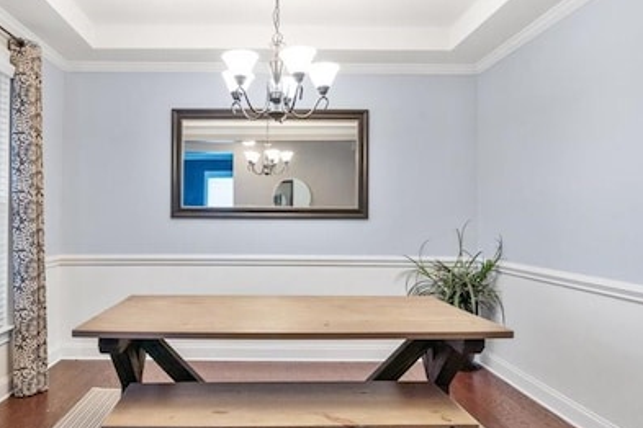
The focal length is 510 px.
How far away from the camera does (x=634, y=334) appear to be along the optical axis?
2590 millimetres

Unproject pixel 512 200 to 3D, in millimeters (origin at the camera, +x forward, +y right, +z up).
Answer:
(3712, 1287, 96)

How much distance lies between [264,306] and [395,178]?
2056mm

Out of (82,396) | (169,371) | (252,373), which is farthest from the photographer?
(252,373)

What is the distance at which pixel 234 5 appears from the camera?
3.30 metres

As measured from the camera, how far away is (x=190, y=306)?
238 cm

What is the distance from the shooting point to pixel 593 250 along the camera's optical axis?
9.49ft

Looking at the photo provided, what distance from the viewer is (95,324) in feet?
6.29

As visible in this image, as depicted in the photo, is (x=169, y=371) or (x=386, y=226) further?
(x=386, y=226)

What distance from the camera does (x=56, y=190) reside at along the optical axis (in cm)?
376

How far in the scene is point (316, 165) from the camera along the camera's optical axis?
4.07 metres

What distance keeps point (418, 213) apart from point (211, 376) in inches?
79.2

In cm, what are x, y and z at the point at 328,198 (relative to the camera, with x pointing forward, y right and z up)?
(409, 4, 12)

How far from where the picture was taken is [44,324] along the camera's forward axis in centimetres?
316

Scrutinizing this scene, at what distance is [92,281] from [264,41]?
228 centimetres

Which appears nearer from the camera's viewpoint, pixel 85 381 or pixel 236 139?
pixel 85 381

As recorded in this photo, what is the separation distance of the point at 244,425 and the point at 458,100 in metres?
3.25

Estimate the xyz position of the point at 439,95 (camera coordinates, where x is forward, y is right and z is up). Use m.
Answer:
(4.22, 0.91, 0.94)

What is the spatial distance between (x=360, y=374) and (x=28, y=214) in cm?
248

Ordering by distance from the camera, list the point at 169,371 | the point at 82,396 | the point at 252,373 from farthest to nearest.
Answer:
1. the point at 252,373
2. the point at 82,396
3. the point at 169,371

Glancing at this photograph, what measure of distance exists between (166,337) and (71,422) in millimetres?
1329

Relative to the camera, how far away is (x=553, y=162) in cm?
324
